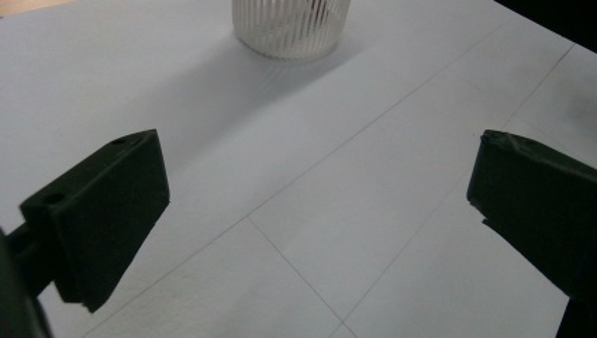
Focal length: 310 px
I want to know how far the spot at pixel 425,289 is from the camera. Report lengths in centimetres. Digits only.
=> 20.6
Depth to the spot at pixel 30,186, please. Report lengths in centimetres. Digits only.
=> 19.8
Identify the one closer to the camera: the spot at pixel 172,96 or the spot at pixel 314,237.
=> spot at pixel 314,237
Distance between the spot at pixel 314,237 and the spot at pixel 30,186 please
Report lengths in centimetres. Digits only.
=> 19.2
Give me the depth of the spot at pixel 138,40. Report lengths in centimetres. Digits only.
=> 30.1
depth from camera for the spot at pixel 296,257
Report lengths in centimetres. Digits only.
=> 20.4
